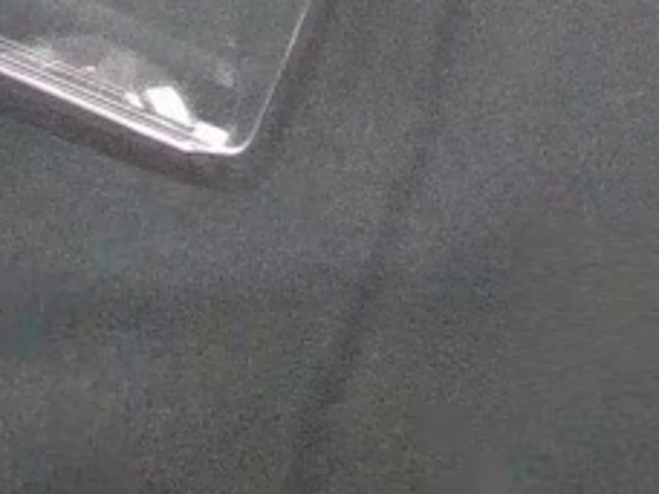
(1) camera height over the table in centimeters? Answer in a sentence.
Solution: The lens's height over the table is 38.0 cm.
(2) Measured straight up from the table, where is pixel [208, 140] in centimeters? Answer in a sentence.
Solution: Measured up from the table, pixel [208, 140] is at 0.0 cm.
